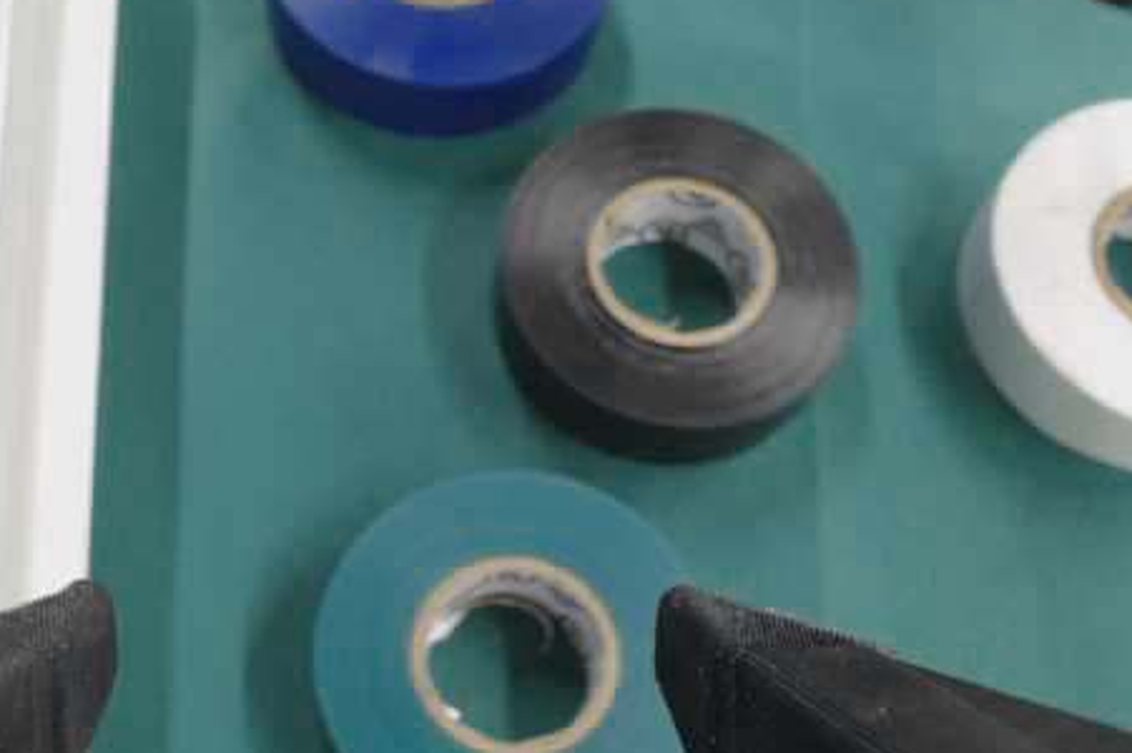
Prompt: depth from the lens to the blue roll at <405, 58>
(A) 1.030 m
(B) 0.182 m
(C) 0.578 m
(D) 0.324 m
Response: (D)

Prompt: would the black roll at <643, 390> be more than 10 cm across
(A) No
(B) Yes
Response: (A)

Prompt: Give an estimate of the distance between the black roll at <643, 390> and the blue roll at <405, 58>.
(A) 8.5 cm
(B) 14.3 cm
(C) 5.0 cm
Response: (A)

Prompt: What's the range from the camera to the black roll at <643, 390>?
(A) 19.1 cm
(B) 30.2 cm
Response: (B)

